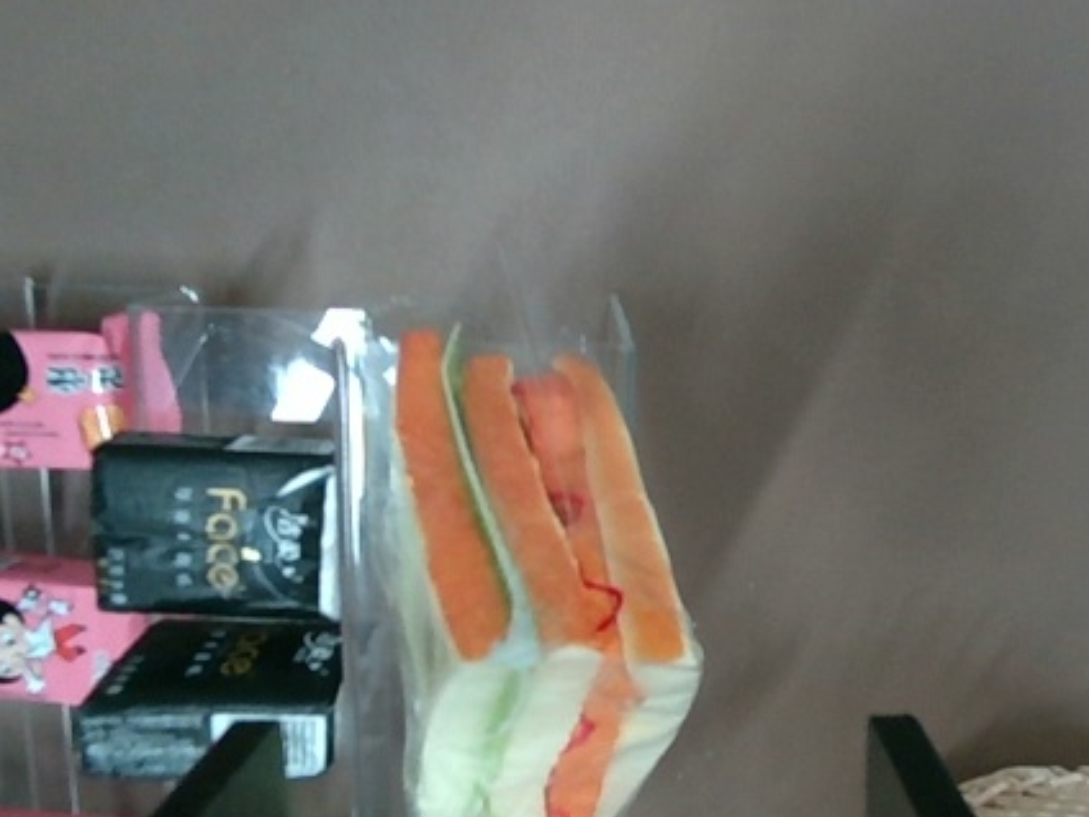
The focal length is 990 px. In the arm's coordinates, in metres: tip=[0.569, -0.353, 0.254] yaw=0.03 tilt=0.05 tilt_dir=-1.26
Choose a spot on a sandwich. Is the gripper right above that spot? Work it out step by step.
Sandwich: pixel (538, 617)
Where the gripper would land: (589, 692)
Offset right in the picture ≈ -0.009 m
Offset up in the picture ≈ 0.013 m
Picture right, in the arm's axes = (cos(yaw), sin(yaw)) = (cos(0.03), sin(0.03)) = (1.000, 0.030)
Picture up, in the arm's axes = (-sin(yaw), cos(yaw)) = (-0.030, 1.000)
Move = offset right * picture right + offset up * picture up = -0.009 * (1.000, 0.030) + 0.013 * (-0.030, 1.000) = (-0.009, 0.013) m
Target = tip + move = (0.569, -0.353) + (-0.009, 0.013) = (0.560, -0.340) m
Length of the move = sqrt((-0.009)^2 + 0.013^2) = 0.016 m
Lined up (within 0.02 m)? 0.016 < 0.02, so yes
